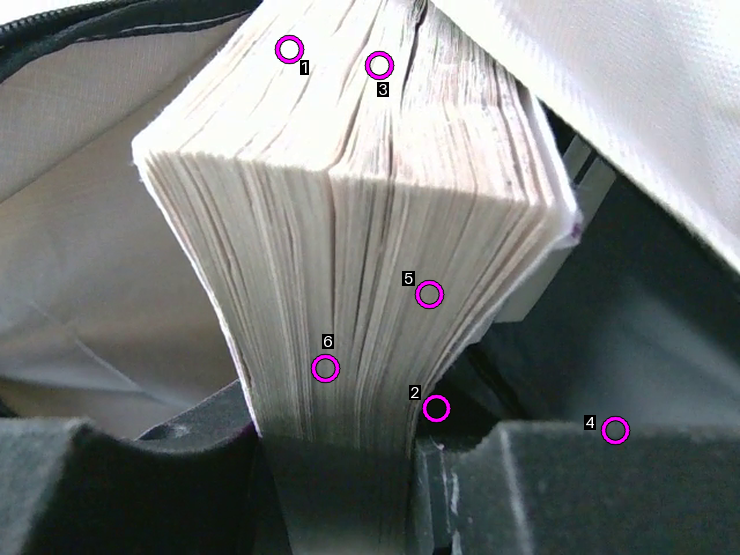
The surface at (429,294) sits 6 cm from the camera.
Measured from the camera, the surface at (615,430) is 3 cm away.
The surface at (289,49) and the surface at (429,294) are 5 cm apart.
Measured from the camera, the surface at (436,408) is 8 cm away.
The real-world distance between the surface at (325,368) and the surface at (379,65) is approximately 5 cm.
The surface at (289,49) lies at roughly 8 cm from the camera.
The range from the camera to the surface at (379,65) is 8 cm.
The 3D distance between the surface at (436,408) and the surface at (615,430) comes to 5 cm.
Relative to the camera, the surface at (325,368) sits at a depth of 7 cm.
